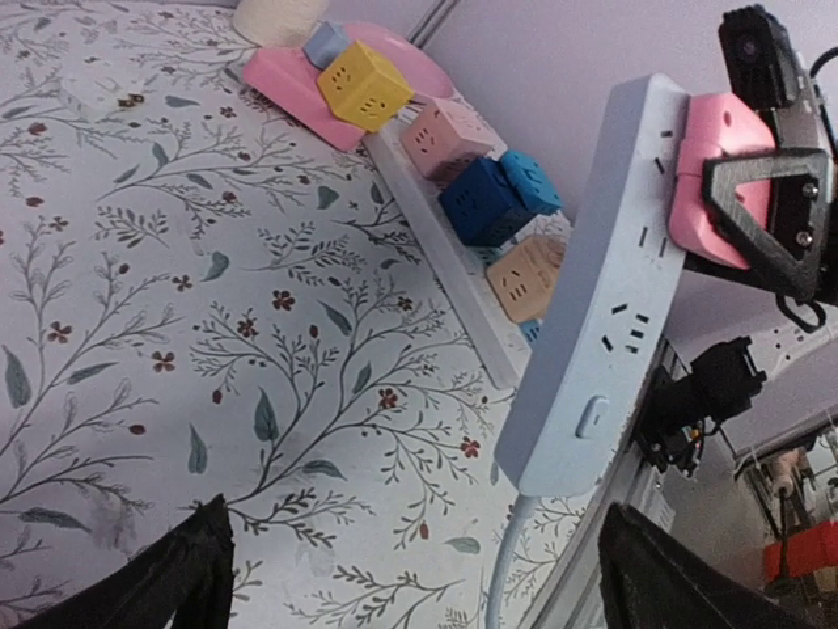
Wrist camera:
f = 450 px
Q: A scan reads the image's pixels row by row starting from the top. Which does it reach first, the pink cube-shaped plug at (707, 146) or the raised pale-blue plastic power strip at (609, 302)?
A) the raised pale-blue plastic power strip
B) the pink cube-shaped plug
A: B)
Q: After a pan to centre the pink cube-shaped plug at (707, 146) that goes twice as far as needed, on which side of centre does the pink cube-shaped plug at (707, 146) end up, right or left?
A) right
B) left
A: B)
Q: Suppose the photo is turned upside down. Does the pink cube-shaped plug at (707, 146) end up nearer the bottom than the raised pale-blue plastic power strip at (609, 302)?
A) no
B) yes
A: B)
